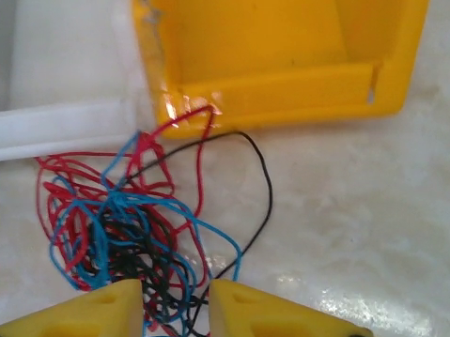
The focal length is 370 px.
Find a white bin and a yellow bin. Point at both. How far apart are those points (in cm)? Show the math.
White bin: pixel (16, 55), depth ≈ 26.1 cm
Yellow bin: pixel (274, 26), depth ≈ 22.9 cm
Difference across the image ≈ 17.5 cm
Depth difference = 26.1 - 22.9 = 3.2 cm
Total distance = √(difference across the image² + depth difference²) = √(17.5² + 3.2²) = 17.8 cm
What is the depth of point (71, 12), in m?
0.262
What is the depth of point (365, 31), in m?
0.184
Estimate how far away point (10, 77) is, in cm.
25.6
